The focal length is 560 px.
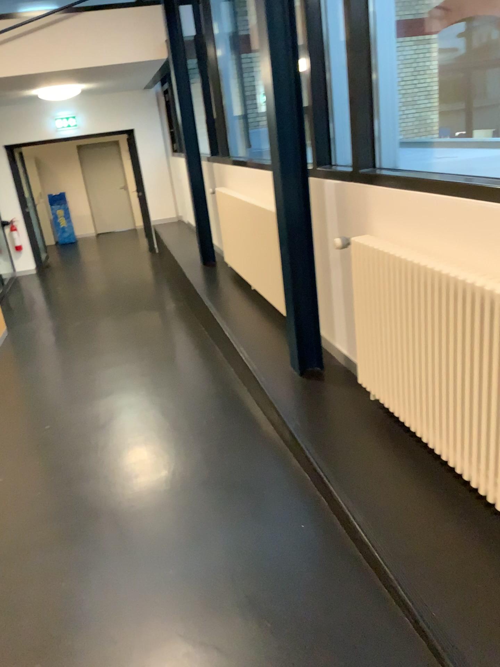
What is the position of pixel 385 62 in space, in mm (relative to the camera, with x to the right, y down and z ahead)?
(626, -1208, 2547)

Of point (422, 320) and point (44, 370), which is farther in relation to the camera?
point (44, 370)

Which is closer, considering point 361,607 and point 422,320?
point 361,607

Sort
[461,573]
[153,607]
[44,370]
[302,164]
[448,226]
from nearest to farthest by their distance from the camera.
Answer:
[461,573]
[153,607]
[448,226]
[302,164]
[44,370]

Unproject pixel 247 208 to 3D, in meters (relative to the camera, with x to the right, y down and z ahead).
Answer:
(-0.01, -0.90, 4.27)

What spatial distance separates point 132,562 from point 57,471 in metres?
1.00

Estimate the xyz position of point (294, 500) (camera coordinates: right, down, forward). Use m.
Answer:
(0.19, 0.75, 2.38)

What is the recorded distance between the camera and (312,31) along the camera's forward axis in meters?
2.68

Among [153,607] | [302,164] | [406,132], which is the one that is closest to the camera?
[153,607]

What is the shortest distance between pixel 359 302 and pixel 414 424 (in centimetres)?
58

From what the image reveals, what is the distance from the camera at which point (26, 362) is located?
4.93m

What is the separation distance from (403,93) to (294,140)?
0.57 metres

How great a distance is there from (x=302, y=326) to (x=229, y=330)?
112 cm

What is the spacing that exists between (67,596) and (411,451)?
1.47m

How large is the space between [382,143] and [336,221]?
448 mm

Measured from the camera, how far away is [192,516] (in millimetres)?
2363

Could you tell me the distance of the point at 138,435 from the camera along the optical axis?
324 centimetres

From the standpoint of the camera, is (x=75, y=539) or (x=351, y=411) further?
(x=351, y=411)

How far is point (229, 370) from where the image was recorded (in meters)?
4.05

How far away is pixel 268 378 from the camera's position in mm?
3236

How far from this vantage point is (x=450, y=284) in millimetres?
1841

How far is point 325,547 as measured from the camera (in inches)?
81.1

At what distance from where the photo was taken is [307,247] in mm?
3047
